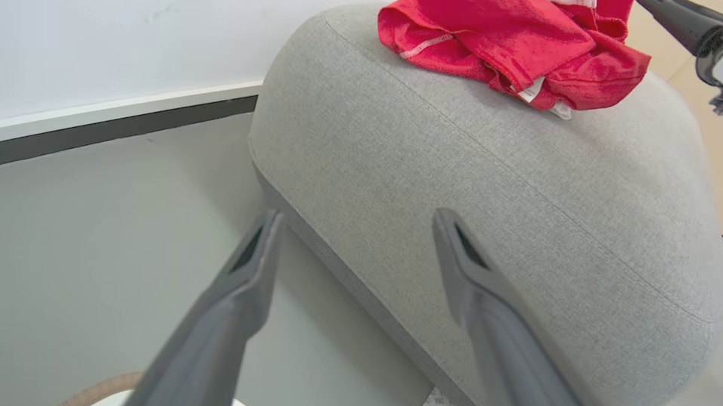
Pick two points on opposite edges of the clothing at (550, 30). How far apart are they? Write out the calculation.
Actual size ≈ 23.0 cm
Opposite edges: (414, 65), (630, 10)
Size in pixels = √((630 − 414)² + (65 − 10)²) = 223 px
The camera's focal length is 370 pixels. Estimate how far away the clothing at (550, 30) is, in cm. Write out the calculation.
Distance = focal length × actual size ÷ size in pixels = 370 × 23.0 ÷ 223 = 38.2 cm
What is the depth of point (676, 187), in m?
0.37
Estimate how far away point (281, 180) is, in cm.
49.1
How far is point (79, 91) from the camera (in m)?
0.51
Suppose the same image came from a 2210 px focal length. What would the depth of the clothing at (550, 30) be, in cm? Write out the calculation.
Distance = focal length × actual size ÷ size in pixels = 2210 × 23.0 ÷ 223 = 227.9 cm
